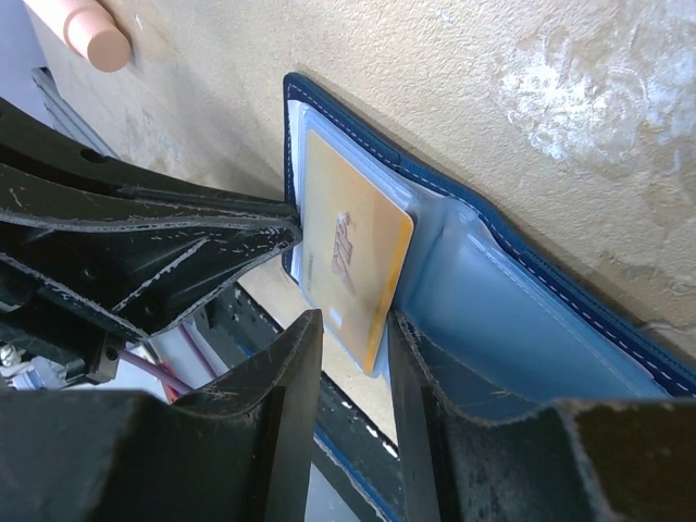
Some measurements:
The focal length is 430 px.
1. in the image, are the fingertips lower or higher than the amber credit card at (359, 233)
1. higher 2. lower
2
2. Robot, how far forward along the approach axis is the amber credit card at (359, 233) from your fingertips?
1.6 cm
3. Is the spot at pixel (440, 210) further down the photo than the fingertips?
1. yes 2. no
2
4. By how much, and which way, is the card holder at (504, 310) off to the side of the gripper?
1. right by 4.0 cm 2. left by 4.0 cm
1
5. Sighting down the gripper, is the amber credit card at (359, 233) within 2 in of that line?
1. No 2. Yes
2
